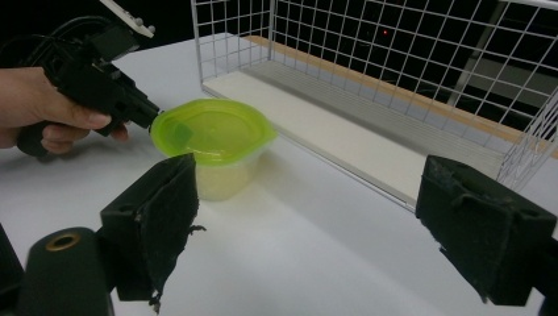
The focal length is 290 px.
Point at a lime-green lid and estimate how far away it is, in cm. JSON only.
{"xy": [217, 128], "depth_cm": 29.8}
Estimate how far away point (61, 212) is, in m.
0.249
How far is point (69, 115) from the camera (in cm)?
25.3
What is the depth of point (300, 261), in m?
0.230
